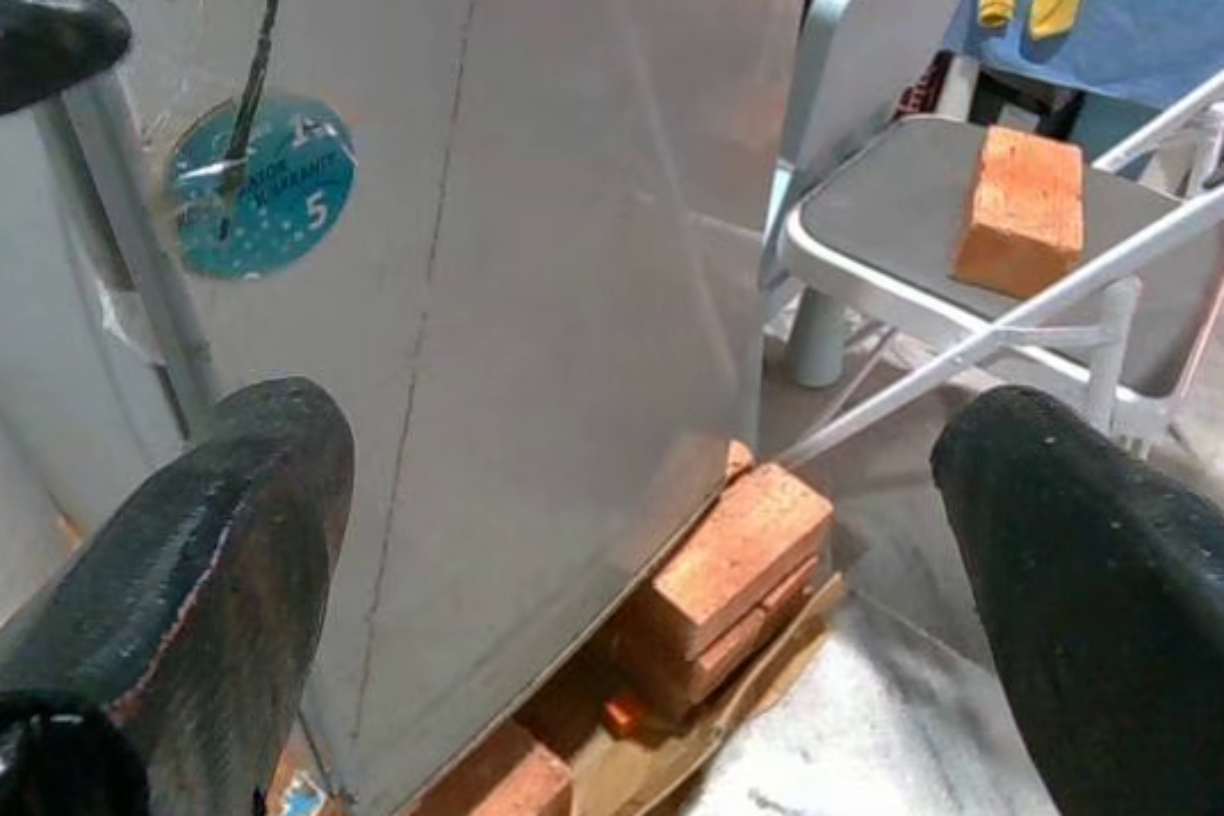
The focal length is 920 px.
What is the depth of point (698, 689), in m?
0.826
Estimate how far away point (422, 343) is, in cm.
41.9
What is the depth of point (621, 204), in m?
0.498
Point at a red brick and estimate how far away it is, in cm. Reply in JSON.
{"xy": [1022, 242], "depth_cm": 76.5}
